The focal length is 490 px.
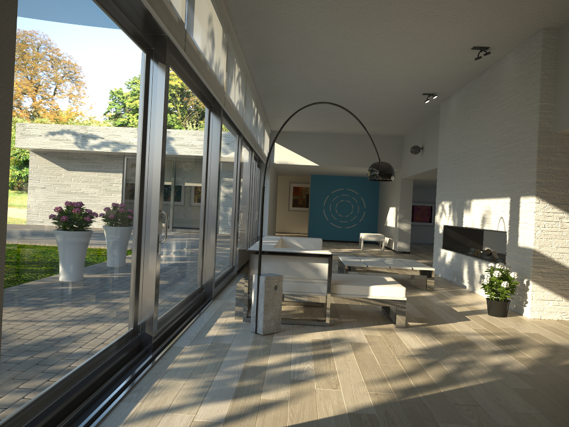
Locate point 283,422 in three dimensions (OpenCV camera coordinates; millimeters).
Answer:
(-4, 1039, 2375)

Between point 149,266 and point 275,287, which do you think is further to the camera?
point 275,287

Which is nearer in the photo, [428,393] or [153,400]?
[153,400]

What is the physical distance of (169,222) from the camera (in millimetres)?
3891

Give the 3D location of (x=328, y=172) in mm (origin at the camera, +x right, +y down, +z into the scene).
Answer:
(1342, -1065, 14964)

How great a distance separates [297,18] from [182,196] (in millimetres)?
2353

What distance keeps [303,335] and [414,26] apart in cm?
348

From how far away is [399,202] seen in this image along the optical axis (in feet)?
42.5

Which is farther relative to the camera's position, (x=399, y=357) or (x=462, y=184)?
(x=462, y=184)

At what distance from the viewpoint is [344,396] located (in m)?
2.75

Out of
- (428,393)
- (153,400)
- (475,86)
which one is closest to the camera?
(153,400)

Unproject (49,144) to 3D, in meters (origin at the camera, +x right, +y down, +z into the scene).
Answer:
(-1.03, -0.27, 2.16)

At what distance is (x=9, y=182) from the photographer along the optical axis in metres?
1.88

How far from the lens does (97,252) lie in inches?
108

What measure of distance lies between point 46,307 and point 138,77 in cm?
170

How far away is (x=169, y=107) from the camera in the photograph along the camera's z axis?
148 inches

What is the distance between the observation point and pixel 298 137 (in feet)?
42.5

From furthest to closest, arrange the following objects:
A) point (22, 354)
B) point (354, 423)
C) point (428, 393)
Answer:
point (428, 393)
point (354, 423)
point (22, 354)

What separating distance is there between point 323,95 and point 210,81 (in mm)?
4454

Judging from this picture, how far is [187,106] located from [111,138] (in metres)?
1.54

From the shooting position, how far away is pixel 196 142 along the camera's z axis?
478cm

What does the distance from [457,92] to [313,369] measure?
20.2ft

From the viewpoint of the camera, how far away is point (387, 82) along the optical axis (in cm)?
762
